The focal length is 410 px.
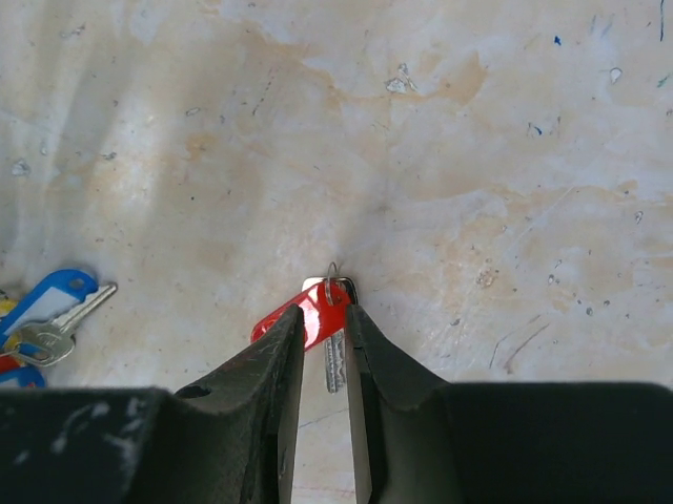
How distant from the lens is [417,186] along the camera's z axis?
16.9 centimetres

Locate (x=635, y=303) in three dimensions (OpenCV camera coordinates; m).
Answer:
(0.123, 0.020, 0.167)

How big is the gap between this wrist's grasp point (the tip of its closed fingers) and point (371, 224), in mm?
45

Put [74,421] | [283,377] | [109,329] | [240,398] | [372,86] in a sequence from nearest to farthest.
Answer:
1. [74,421]
2. [240,398]
3. [283,377]
4. [372,86]
5. [109,329]

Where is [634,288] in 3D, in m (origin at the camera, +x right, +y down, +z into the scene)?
(0.122, 0.013, 0.167)

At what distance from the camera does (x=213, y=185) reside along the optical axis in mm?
177

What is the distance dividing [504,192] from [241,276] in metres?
0.12

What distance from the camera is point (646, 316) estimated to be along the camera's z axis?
0.17m

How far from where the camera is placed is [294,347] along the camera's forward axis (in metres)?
0.11

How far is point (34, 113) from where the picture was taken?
0.590ft

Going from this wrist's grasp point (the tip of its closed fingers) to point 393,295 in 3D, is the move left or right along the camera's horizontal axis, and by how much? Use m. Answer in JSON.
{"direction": "right", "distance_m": 0.028}

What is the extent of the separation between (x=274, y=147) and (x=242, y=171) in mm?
17

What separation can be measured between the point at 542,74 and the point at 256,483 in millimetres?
171

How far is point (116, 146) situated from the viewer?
0.18 meters

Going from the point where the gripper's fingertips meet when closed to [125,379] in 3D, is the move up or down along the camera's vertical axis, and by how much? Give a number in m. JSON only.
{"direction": "down", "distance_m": 0.038}

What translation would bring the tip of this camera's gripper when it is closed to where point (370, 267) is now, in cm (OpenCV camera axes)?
(1.8, -1.5, 2.6)

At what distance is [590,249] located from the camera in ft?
0.55

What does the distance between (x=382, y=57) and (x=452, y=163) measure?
51 mm

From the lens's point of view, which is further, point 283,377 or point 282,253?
point 282,253

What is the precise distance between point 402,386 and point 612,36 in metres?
0.17

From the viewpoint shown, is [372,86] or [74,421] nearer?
[74,421]

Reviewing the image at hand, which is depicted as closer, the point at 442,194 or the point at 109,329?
the point at 442,194

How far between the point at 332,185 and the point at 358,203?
0.042ft

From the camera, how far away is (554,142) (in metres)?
0.16

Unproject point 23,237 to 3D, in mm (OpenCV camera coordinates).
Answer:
(-144, -8, 188)

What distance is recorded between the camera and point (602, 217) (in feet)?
0.54

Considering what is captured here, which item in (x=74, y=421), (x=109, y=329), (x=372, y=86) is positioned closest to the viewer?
(x=74, y=421)
